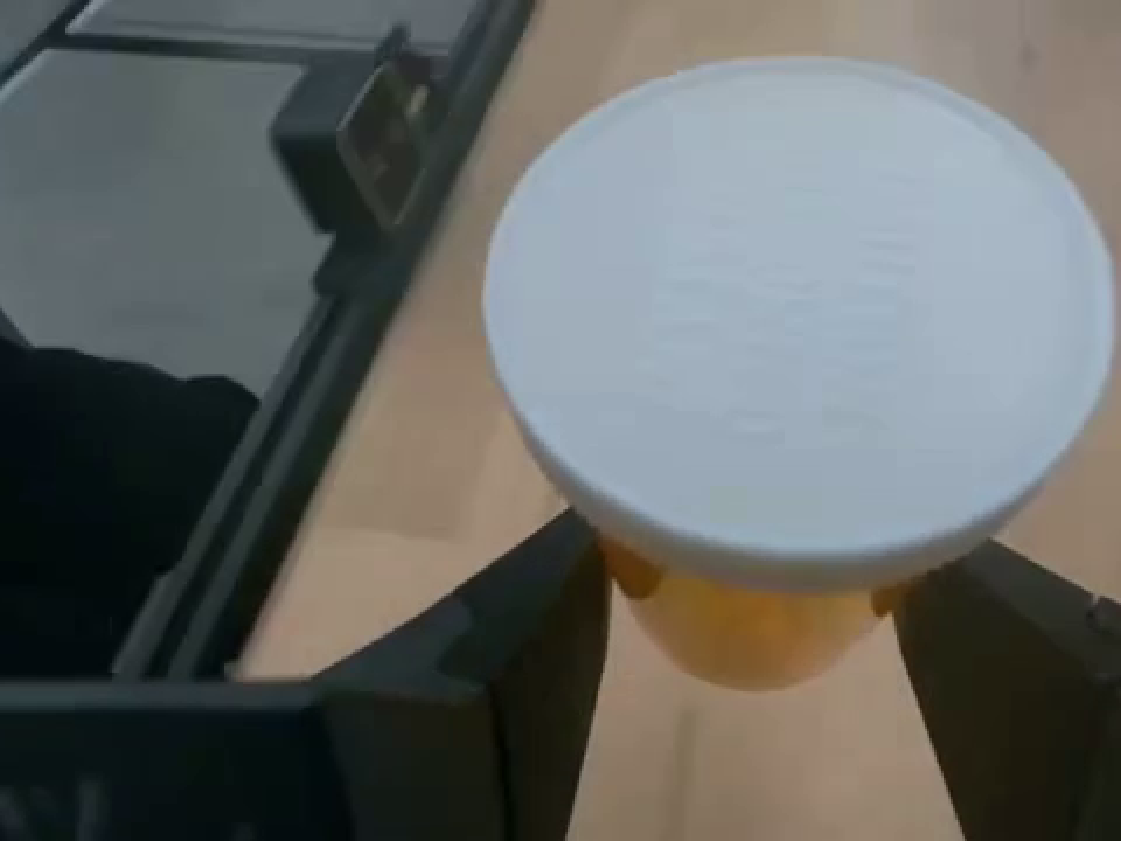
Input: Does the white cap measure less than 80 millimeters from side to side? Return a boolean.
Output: True
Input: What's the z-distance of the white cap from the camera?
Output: ~54 millimeters
